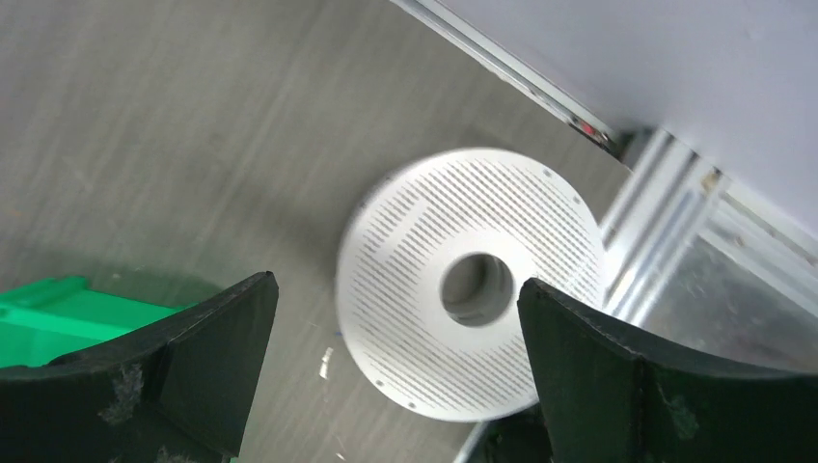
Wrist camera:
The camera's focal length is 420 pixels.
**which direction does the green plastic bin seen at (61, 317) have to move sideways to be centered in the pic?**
right

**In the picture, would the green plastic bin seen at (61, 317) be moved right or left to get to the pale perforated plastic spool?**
right

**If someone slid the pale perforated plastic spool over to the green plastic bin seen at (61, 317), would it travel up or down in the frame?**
down

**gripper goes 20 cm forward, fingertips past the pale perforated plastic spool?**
yes

